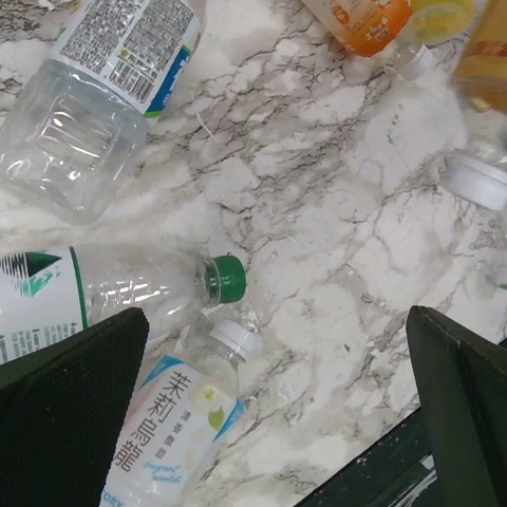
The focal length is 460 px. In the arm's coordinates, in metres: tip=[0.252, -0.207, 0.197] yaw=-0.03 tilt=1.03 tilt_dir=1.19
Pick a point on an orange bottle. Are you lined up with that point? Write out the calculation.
Orange bottle: at (363, 21)
Spot straight below the gripper: (159, 301)
Gap right in the picture ≈ 0.147 m
Gap up in the picture ≈ 0.211 m
Picture right, in the arm's axes = (cos(yaw), sin(yaw)) = (cos(-0.03), sin(-0.03)) = (1.000, -0.030)
Picture up, in the arm's axes = (-sin(yaw), cos(yaw)) = (0.030, 1.000)
Move = gap right · picture right + gap up · picture up = 0.147 · (1.000, -0.030) + 0.211 · (0.030, 1.000) = (0.153, 0.207) m
Target = tip + move = (0.252, -0.207) + (0.153, 0.207) = (0.405, 0.000) m
Distance to move = √(0.153² + 0.207²) = 0.257 m
Lined up (within 0.02 m)? 0.257 ≥ 0.02, so no
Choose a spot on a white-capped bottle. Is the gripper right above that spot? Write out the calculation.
White-capped bottle: at (176, 427)
Spot straight below the gripper: (159, 301)
Gap right in the picture ≈ 0.005 m
Gap up in the picture ≈ -0.071 m
Picture right, in the arm's axes = (cos(yaw), sin(yaw)) = (cos(-0.03), sin(-0.03)) = (1.000, -0.030)
Picture up, in the arm's axes = (-sin(yaw), cos(yaw)) = (0.030, 1.000)
Move = gap right · picture right + gap up · picture up = 0.005 · (1.000, -0.030) + (-0.071) · (0.030, 1.000) = (0.003, -0.071) m
Target = tip + move = (0.252, -0.207) + (0.003, -0.071) = (0.255, -0.278) m
Distance to move = √(0.003² + (-0.071)²) = 0.071 m
Lined up (within 0.02 m)? 0.071 ≥ 0.02, so no
